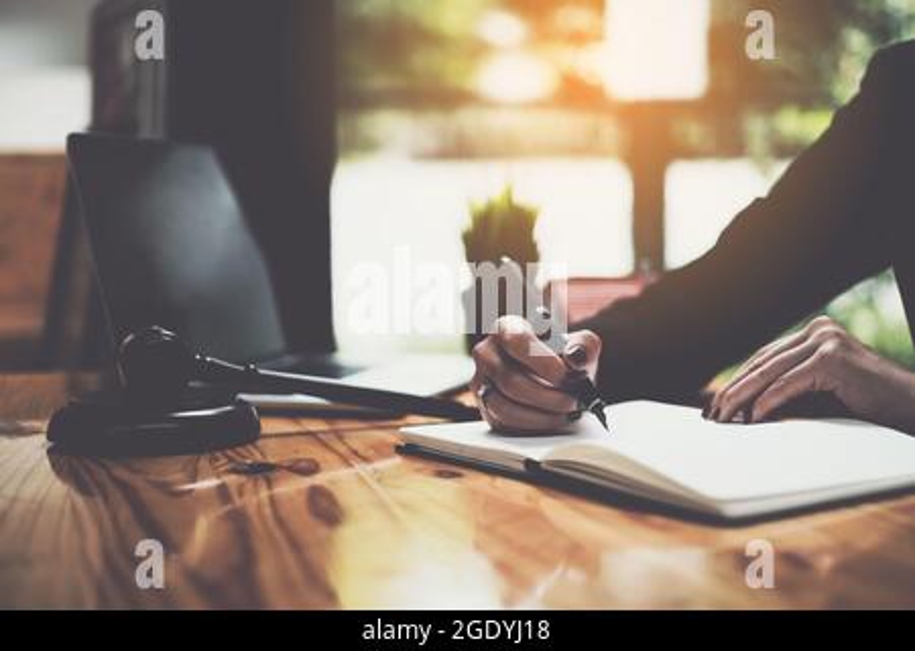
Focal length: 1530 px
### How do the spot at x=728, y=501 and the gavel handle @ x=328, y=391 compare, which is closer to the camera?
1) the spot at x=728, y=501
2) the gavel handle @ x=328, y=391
1

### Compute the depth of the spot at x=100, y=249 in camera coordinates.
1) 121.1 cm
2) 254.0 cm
1

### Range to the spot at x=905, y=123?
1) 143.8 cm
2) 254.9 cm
1

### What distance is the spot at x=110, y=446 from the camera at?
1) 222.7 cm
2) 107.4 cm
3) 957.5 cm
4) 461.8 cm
2

